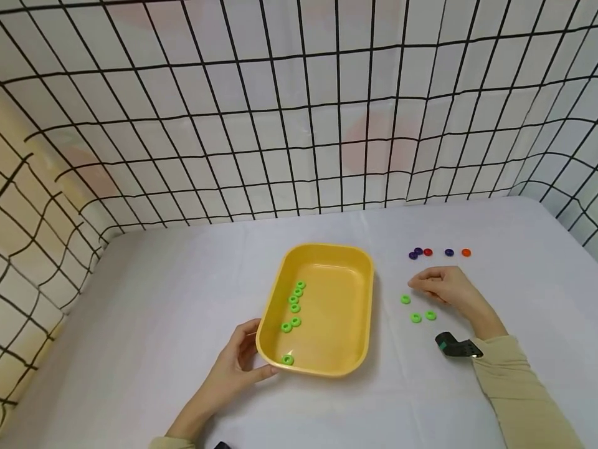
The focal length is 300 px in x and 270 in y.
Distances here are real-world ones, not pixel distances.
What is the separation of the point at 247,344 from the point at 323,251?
0.21m

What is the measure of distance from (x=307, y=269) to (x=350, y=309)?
0.397ft

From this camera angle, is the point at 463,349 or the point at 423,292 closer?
the point at 463,349

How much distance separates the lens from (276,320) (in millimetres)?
502

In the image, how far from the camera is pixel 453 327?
47.4 centimetres

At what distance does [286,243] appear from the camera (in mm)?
658

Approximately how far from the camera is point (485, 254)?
0.57 m

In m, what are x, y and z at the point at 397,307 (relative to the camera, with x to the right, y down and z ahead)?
(0.174, 0.163, 0.516)

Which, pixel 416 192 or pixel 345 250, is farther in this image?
pixel 416 192

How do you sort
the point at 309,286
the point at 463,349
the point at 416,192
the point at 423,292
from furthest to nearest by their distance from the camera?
the point at 416,192 → the point at 309,286 → the point at 423,292 → the point at 463,349

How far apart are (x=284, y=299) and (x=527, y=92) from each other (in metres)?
0.59

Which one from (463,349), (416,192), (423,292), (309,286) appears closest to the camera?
(463,349)

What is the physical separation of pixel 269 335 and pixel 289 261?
138 millimetres

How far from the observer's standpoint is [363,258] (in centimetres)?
52.2

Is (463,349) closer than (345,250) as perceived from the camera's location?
Yes

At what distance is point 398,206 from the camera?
693 mm

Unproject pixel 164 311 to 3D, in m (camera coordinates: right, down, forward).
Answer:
(-0.245, 0.177, 0.566)

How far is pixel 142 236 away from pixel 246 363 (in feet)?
1.38

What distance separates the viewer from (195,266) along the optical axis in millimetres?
633

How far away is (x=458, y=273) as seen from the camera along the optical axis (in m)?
0.47

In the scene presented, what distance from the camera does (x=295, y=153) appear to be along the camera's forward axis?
59.6cm

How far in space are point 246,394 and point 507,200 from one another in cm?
70.5

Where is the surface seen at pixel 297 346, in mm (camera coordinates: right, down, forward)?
(-2, 221, 490)
